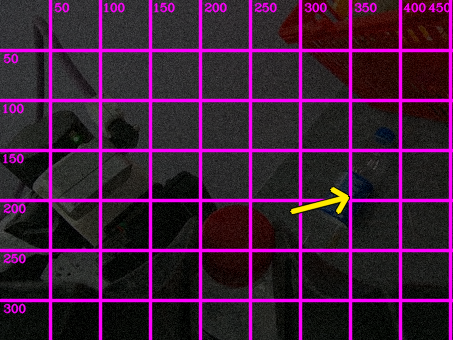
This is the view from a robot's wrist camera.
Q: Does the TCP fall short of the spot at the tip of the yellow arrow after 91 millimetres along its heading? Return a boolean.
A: True
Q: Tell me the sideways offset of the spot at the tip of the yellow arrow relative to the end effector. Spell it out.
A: Right: one hundred sixty-three millimetres
